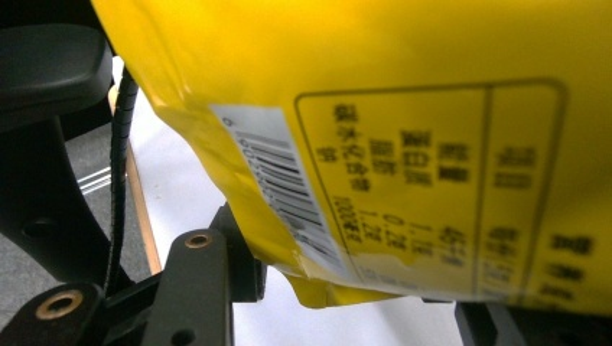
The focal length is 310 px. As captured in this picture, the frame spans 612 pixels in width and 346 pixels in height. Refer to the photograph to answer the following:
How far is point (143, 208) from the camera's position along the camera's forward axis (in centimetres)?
20.0

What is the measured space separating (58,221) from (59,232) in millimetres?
15

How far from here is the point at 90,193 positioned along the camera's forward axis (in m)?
1.038

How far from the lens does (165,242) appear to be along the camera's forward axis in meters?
0.183

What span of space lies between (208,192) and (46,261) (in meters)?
0.230

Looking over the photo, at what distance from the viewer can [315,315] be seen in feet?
0.495

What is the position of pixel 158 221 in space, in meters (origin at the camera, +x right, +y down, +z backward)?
(-0.091, 0.030, -0.193)

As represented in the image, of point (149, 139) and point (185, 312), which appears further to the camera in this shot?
point (149, 139)

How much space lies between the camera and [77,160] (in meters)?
1.140

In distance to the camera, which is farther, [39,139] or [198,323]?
[39,139]

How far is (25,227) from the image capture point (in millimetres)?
263

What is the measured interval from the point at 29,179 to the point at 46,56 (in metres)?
0.104

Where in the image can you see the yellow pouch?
(403, 144)

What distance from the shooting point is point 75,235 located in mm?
297

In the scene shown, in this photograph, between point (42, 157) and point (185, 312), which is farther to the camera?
point (42, 157)

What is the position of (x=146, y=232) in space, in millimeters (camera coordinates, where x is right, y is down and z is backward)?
(-96, 36, -189)

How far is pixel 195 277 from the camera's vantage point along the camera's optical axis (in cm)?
6.2

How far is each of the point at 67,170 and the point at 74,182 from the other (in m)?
0.015
